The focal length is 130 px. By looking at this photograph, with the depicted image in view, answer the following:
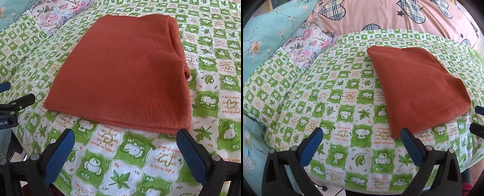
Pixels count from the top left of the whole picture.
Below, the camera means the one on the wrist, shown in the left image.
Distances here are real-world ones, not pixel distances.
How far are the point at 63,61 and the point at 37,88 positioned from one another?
0.346ft

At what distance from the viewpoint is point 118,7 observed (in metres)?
0.44

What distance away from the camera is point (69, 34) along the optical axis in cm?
43.7

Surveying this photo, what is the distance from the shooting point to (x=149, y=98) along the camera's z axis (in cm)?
15.7

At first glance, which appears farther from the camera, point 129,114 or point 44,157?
point 129,114

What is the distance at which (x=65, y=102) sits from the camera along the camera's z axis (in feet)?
0.65

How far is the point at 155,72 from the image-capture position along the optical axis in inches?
6.83

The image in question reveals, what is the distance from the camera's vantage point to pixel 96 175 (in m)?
0.14

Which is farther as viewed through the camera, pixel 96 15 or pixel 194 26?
pixel 96 15

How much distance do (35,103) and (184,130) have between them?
28.9cm

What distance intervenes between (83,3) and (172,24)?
576mm

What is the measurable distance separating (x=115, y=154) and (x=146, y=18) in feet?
1.01

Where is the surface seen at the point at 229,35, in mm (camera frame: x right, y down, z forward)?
(289, -164, 225)

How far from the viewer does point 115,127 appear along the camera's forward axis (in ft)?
0.56

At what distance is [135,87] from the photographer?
171 millimetres

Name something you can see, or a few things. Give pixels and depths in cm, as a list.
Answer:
- soft rust-red knitted cloth (120, 72): 19.1 cm

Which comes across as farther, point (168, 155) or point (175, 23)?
point (175, 23)

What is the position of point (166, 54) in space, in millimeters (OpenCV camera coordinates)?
(71, -68, 186)
